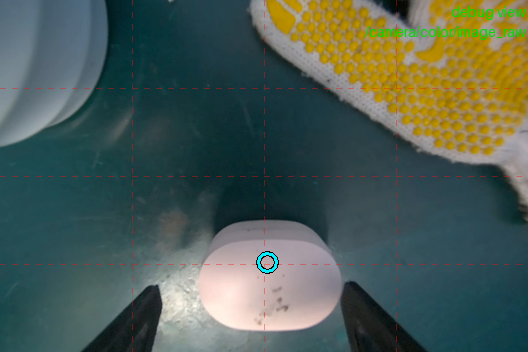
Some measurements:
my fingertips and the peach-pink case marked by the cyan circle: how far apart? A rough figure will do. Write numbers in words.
Twenty-one millimetres.
